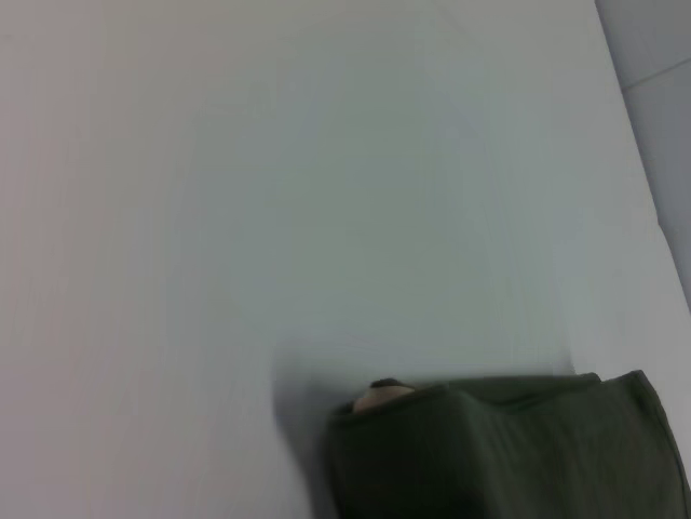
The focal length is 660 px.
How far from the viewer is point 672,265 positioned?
0.735m

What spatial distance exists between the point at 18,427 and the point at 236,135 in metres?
0.109

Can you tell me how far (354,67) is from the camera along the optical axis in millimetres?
278

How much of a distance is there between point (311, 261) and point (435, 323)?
7.5cm

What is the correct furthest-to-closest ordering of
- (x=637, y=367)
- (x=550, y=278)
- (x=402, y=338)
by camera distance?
(x=637, y=367)
(x=550, y=278)
(x=402, y=338)

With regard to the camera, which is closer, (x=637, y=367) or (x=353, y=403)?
(x=353, y=403)

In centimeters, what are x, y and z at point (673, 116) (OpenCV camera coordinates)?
(40.0, -17.6, 79.2)

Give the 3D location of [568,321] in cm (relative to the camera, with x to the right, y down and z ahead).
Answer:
(13.7, 3.4, 39.2)

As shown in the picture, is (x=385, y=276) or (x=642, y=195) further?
(x=642, y=195)

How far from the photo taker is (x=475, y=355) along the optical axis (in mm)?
282

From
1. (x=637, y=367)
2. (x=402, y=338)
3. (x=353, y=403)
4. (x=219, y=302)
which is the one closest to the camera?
(x=219, y=302)

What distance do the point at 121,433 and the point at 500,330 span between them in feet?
0.693

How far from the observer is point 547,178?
1.483 feet

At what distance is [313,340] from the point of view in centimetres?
19.9

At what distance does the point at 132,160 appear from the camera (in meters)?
0.165

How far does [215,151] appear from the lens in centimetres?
19.1

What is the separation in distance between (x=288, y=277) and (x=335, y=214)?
0.132 feet

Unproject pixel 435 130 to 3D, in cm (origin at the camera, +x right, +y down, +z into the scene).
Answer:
(4.8, -6.6, 32.6)

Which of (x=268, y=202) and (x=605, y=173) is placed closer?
(x=268, y=202)

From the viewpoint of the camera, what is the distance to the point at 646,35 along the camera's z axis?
832mm

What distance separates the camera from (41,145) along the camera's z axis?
0.147 m

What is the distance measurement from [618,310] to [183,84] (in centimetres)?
40.1

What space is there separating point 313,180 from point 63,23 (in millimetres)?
92
